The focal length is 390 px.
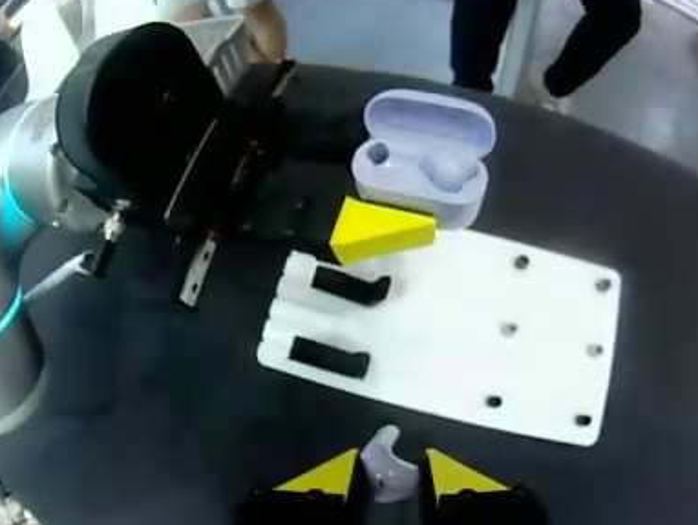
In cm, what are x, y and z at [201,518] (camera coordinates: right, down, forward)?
(-14.5, 22.2, 27.8)

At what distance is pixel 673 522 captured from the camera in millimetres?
193

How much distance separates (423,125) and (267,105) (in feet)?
0.263

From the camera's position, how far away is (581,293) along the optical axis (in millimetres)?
283

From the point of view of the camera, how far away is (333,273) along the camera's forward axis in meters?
0.306

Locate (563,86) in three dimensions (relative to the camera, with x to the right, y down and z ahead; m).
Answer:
(0.639, -0.582, 0.995)

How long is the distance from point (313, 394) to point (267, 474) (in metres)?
0.081

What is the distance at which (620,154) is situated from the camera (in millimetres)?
329

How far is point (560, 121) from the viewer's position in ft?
1.161

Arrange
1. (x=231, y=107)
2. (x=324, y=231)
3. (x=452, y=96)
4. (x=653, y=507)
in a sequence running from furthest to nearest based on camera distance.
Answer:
(x=452, y=96)
(x=653, y=507)
(x=231, y=107)
(x=324, y=231)

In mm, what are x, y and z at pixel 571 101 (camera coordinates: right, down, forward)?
(774, -625, 1165)

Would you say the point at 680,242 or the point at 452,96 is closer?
the point at 680,242

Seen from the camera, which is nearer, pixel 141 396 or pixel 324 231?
pixel 324 231

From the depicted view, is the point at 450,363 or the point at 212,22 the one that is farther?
the point at 212,22

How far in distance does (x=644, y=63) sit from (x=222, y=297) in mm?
1906

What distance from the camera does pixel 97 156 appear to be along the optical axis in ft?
0.386

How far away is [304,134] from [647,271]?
0.321 metres

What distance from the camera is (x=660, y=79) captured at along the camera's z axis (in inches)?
45.45

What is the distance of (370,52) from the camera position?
136.8 centimetres

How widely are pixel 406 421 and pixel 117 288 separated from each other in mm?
331

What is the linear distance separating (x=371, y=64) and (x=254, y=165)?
1371mm

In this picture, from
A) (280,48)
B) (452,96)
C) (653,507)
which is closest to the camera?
(653,507)

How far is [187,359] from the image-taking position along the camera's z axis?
0.331 m
